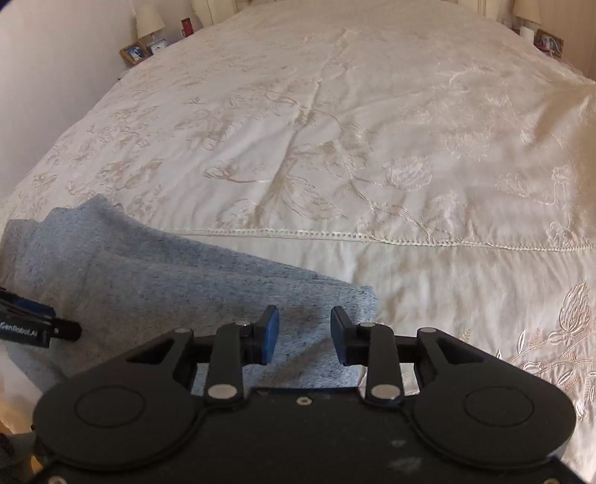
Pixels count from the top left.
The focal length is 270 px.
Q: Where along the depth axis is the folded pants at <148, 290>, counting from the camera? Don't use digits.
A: Two hundred two millimetres.
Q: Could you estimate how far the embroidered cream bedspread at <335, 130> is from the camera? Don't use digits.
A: Three hundred twenty-six millimetres.
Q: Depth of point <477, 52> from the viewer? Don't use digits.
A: Five hundred fifteen millimetres.
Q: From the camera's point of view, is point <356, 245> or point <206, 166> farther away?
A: Point <206, 166>.
